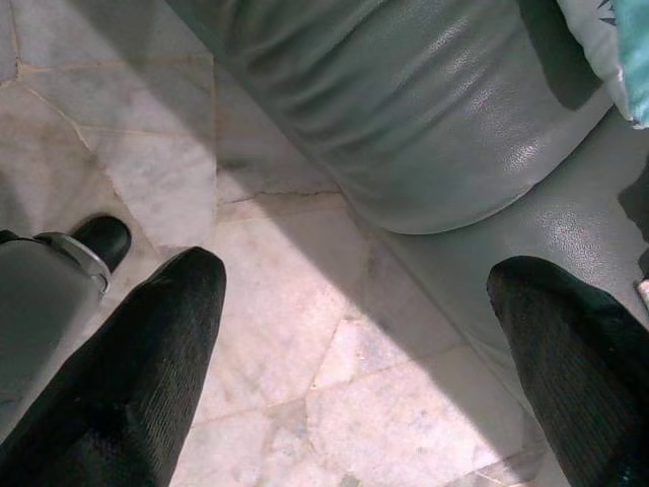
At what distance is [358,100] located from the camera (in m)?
0.25

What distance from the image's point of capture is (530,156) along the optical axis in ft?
0.83

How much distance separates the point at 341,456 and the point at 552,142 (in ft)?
2.30

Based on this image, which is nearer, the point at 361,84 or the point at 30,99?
the point at 361,84

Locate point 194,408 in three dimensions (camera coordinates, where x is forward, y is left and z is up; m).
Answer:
(0.086, 0.027, -0.035)

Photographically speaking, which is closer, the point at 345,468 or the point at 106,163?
the point at 106,163

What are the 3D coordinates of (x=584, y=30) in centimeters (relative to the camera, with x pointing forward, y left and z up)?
(20.6, -13.2, 10.6)

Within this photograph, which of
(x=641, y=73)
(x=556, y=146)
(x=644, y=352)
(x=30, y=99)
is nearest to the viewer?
(x=644, y=352)

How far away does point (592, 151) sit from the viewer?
10.97 inches

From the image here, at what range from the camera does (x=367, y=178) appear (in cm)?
28.7

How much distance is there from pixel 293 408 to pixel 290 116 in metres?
0.58

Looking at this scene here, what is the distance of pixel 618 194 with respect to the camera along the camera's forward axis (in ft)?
0.95

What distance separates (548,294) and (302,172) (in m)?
0.61

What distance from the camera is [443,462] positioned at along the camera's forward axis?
0.86m

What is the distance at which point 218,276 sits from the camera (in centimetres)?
9.9

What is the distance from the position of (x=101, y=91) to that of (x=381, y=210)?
0.47 m

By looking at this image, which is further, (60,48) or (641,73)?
(60,48)

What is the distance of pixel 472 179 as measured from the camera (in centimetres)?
25.9

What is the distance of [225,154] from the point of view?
2.063ft

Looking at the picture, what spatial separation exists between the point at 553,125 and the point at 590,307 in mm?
217

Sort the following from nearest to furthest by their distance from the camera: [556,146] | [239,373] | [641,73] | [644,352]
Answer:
1. [644,352]
2. [641,73]
3. [556,146]
4. [239,373]

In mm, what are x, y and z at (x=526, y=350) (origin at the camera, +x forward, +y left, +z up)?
(87, -43, -23)

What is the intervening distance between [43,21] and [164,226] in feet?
0.99
